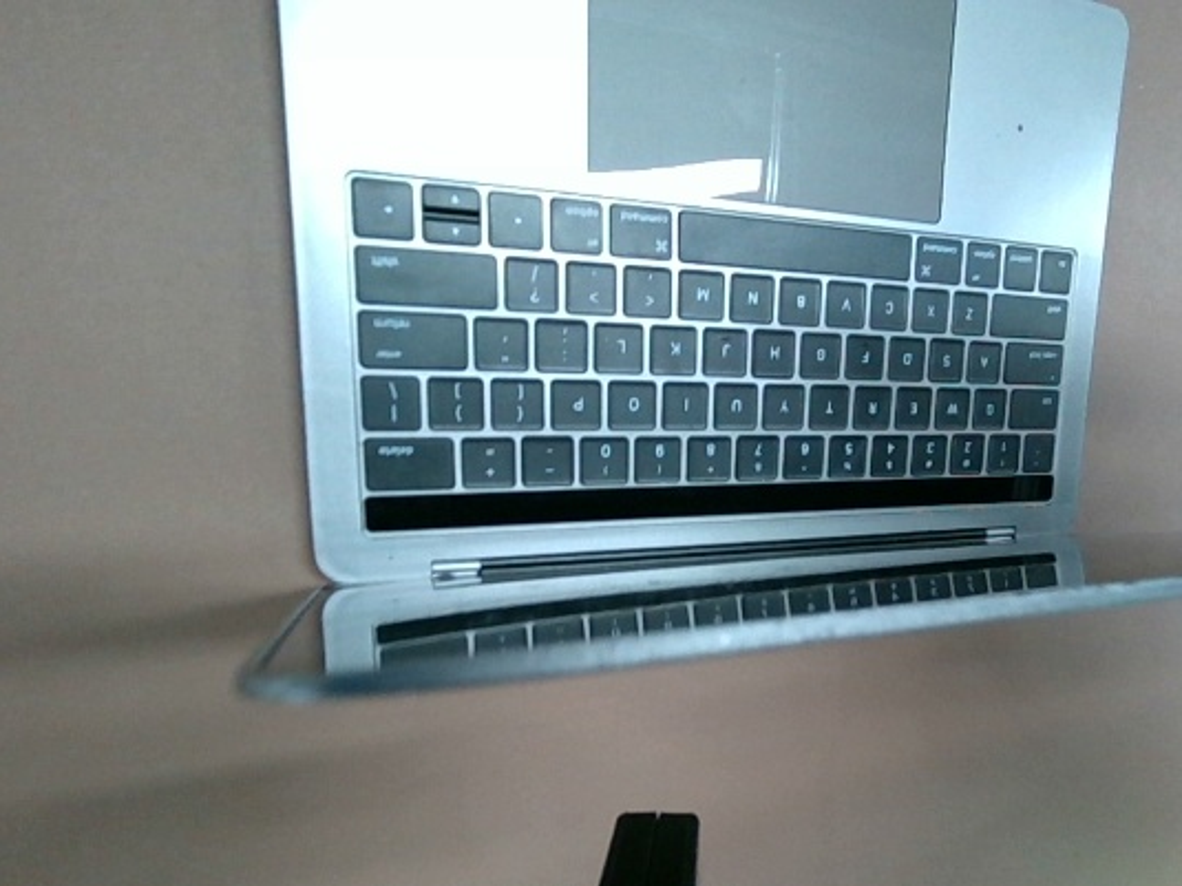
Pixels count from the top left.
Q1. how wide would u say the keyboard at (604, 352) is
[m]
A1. 0.100 meters

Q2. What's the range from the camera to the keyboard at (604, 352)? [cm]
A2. 27.7 centimeters

